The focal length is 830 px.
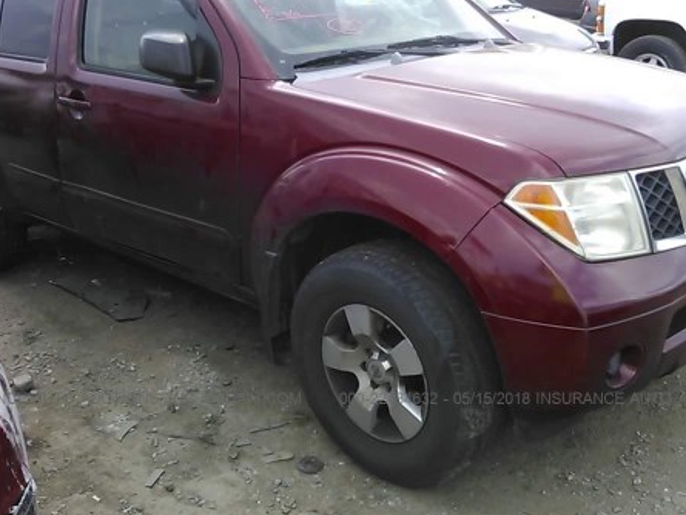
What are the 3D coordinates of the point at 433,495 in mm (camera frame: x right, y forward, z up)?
(307, 2851, -805)

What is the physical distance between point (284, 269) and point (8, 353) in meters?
1.69

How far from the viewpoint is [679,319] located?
2.56 meters

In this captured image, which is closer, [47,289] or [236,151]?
[236,151]

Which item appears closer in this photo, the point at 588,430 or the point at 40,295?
the point at 588,430

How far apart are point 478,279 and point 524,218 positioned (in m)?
0.22

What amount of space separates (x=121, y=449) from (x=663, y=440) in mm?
2032

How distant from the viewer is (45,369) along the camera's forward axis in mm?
3769

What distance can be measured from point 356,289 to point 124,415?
4.24 ft

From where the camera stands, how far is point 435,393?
2.58 meters

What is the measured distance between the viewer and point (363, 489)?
2.91 meters

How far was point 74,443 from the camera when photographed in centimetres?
323

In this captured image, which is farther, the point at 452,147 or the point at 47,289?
the point at 47,289

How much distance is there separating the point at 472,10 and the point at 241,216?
1.68 m

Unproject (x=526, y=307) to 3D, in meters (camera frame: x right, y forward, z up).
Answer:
(0.52, 2.35, -0.14)

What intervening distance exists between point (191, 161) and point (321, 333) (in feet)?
2.94

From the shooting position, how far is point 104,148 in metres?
3.57

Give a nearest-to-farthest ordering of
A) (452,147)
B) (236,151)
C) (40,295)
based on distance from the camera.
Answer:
(452,147), (236,151), (40,295)

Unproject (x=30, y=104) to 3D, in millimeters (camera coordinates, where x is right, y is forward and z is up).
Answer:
(-1503, 3912, 736)

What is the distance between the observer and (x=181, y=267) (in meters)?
3.51

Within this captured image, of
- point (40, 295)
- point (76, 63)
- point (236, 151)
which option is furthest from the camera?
point (40, 295)

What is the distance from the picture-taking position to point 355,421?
9.52 feet

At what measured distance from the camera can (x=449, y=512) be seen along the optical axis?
279 cm
